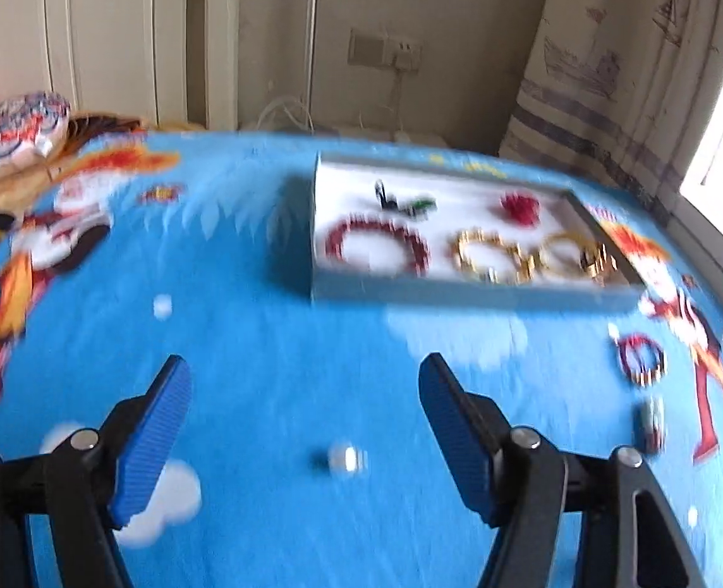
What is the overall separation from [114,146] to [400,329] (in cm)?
39.2

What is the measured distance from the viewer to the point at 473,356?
0.797ft

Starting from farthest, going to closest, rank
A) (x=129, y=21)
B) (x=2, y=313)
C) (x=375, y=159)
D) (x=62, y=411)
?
(x=129, y=21), (x=375, y=159), (x=2, y=313), (x=62, y=411)

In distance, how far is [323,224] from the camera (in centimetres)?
31.0

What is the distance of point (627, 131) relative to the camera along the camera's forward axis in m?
0.544

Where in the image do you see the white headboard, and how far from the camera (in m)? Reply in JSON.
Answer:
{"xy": [55, 6], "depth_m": 0.529}

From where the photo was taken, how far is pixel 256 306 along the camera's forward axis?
24.4cm

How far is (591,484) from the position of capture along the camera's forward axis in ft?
0.222

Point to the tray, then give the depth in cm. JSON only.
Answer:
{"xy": [466, 293], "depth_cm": 25.6}

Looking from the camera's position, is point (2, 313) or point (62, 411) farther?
point (2, 313)

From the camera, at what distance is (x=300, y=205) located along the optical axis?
33.4 centimetres

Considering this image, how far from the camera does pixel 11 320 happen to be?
0.188 meters

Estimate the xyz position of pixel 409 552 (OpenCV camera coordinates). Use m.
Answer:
(0.026, 0.119, 0.151)

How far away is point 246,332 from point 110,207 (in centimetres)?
19.5

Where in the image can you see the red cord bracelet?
(639, 358)

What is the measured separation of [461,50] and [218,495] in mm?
1006

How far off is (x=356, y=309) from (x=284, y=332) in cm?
5.1

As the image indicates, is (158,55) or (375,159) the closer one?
(375,159)

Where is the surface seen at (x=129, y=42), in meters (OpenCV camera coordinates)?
(-0.529, -0.593, 0.655)

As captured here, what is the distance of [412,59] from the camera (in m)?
0.823
